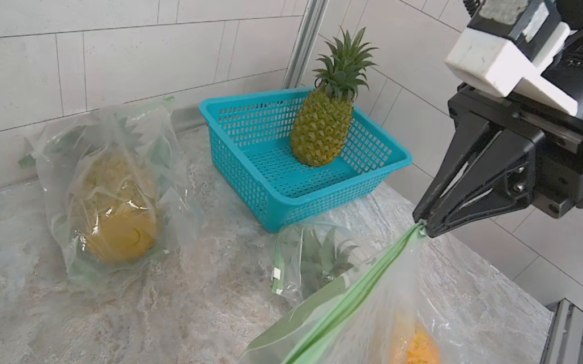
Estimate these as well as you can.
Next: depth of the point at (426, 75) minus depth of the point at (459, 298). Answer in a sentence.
It's 127 millimetres farther away.
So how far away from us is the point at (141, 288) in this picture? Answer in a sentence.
I'd say 470 millimetres.
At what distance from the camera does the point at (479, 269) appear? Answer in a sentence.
The point at (479, 269) sits about 724 millimetres away.
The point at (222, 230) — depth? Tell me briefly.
586 millimetres, roughly.
